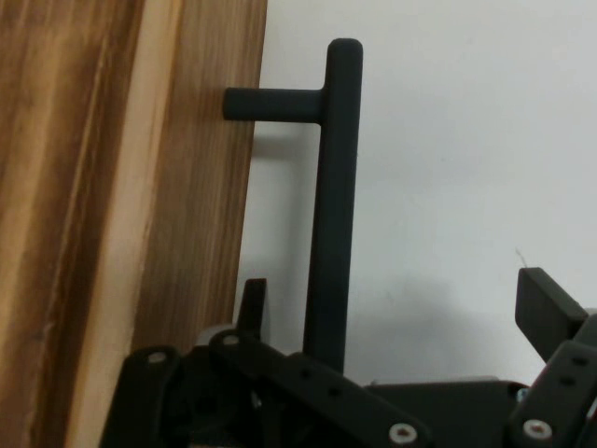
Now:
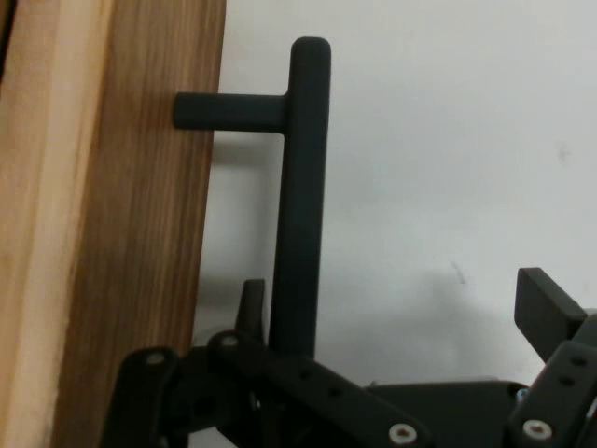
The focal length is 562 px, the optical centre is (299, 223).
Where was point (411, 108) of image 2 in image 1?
[477, 108]
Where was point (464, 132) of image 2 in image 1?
[527, 129]
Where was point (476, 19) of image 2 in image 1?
[536, 27]
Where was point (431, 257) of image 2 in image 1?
[498, 243]
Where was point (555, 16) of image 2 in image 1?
out of view
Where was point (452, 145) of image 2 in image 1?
[517, 141]
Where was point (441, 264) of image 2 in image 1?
[508, 250]
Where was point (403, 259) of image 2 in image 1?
[471, 245]
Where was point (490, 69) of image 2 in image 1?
[550, 72]
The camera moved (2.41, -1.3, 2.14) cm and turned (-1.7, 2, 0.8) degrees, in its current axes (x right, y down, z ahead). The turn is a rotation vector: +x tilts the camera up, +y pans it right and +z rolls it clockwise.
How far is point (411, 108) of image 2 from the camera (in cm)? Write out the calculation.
Match in image 1: (477, 108)
Lens distortion: small
With the camera's turn undone = (477, 108) rotated by (1.7, -2, -0.8) degrees = (455, 89)
Shift in x = 455 - 411 = 44 px
Pixels from centre = 455 - 299 = 156 px
Depth = (focal length * move right - pixels from centre * move ahead) / shift = (562 * 2.41 - 156 * 2.14) / 44 = (1354.42 - 333.84) / 44 = 1020.58 / 44 = 23.2 cm
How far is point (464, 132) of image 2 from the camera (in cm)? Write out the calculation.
Match in image 1: (527, 129)
Lens distortion: small
With the camera's turn undone = (527, 129) rotated by (1.7, -2, -0.8) degrees = (504, 110)
Shift in x = 504 - 464 = 40 px
Pixels from centre = 504 - 299 = 205 px
Depth = (focal length * move right - pixels from centre * move ahead) / shift = (562 * 2.41 - 205 * 2.14) / 40 = (1354.42 - 438.7) / 40 = 915.72 / 40 = 22.9 cm
